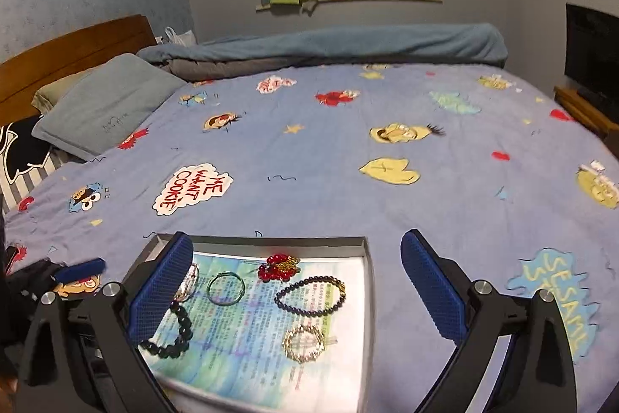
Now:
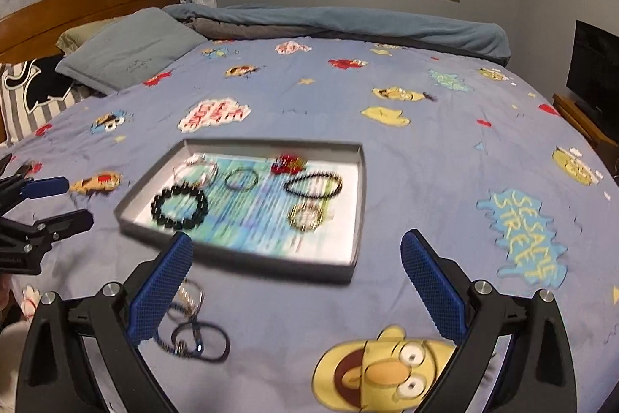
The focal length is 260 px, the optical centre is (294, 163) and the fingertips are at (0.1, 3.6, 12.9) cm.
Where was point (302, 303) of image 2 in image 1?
out of view
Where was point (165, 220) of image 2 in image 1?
[148, 345]
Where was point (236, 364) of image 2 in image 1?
out of view
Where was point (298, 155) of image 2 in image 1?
[290, 253]
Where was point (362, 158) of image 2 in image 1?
[367, 253]
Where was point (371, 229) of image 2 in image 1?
[383, 352]
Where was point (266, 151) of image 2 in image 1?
[251, 249]
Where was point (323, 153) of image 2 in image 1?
[319, 249]
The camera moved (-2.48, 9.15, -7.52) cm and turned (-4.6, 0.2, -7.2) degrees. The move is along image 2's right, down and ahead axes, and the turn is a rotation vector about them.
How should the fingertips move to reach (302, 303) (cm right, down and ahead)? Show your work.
In image 1: out of view, so can't triangulate
Estimated depth ≈ 20.6 cm
Right of the camera ≈ 0.7 cm
Down from the camera ≈ 12.4 cm
From the fingertips = (right, down, depth) - fingertips = (0.7, 12.4, 20.6) - (0.1, 3.6, 12.9) = (0.6, 8.8, 7.7) cm
Would the fingertips close on that exact spot? no
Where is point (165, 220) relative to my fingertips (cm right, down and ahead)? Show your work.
In image 1: (148, 345)
Lens distortion: too large to triangulate
Estimated depth ≈ 28.7 cm
Right of the camera ≈ -15.8 cm
Down from the camera ≈ 7.1 cm
From the fingertips = (right, down, depth) - fingertips = (-15.8, 7.1, 28.7) - (0.1, 3.6, 12.9) = (-15.9, 3.5, 15.8) cm
Would the fingertips close on that exact spot? no
